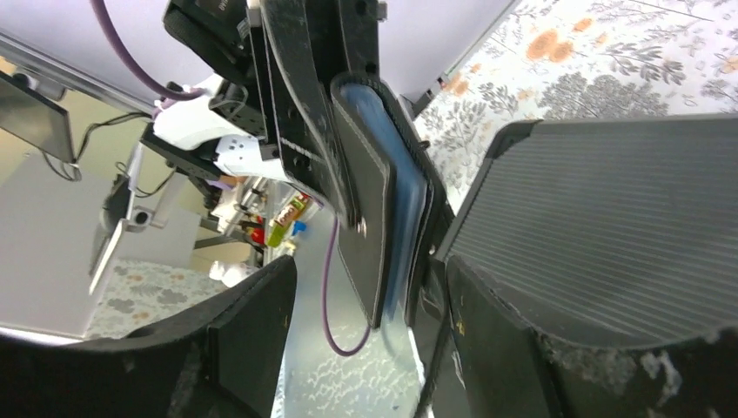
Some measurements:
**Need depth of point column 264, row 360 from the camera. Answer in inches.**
4.0in

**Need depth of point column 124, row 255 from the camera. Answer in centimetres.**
215.9cm

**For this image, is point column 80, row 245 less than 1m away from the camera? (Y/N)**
N

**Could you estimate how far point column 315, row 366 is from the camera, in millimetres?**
651mm

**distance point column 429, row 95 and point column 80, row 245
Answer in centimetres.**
208.1cm

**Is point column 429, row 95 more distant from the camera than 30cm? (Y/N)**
Y

